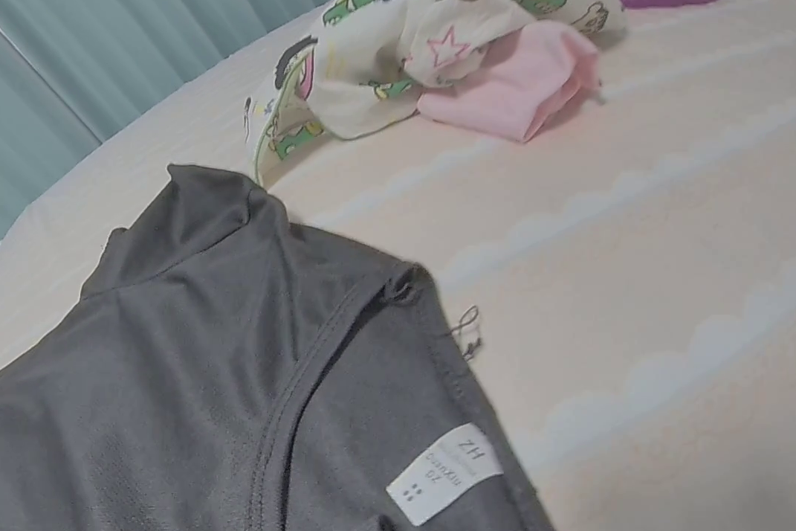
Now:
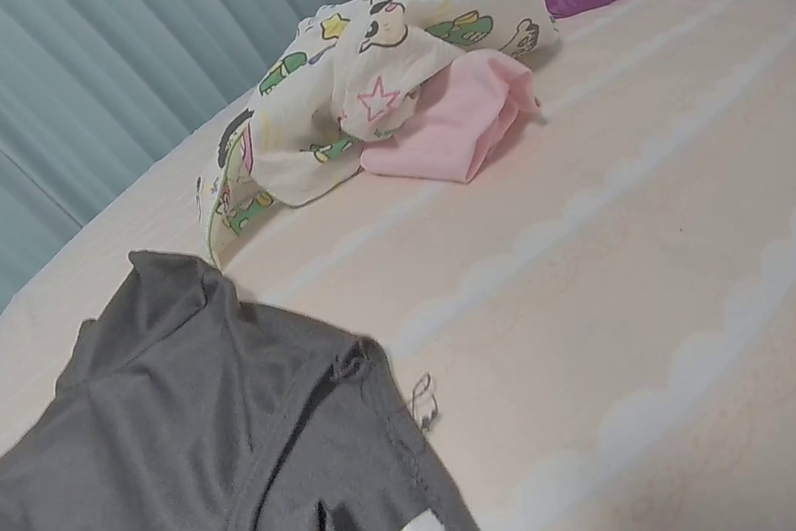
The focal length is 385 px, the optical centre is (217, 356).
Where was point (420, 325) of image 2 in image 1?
[468, 263]
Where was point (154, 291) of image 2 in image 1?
[193, 204]
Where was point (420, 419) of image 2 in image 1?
[464, 346]
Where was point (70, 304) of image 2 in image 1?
[93, 215]
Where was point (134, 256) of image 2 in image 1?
[174, 169]
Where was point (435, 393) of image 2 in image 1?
[480, 324]
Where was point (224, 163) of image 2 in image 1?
[281, 85]
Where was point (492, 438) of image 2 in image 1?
[529, 370]
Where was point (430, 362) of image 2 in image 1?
[478, 296]
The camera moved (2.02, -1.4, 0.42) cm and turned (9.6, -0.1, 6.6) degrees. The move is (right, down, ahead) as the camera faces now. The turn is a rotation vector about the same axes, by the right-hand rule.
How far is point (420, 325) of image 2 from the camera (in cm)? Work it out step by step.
Match in image 1: (468, 263)
Lens distortion: too large to triangulate
Depth: about 13.9 cm
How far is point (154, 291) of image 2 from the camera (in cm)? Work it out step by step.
Match in image 1: (193, 204)
Lens distortion: small
Without the rotation = (193, 204) rotated by (-9.6, 0.1, -6.6) degrees = (182, 278)
Disparity in x = 182 - 154 = 28 px
Pixels from centre = 182 - 217 = -35 px
Depth = (focal length * move right - pixels from centre * move ahead) / disparity = (385 * 2.02 - (-35) * 0.42) / 28 = (777.7 - (-14.7)) / 28 = 792.4 / 28 = 28.3 cm
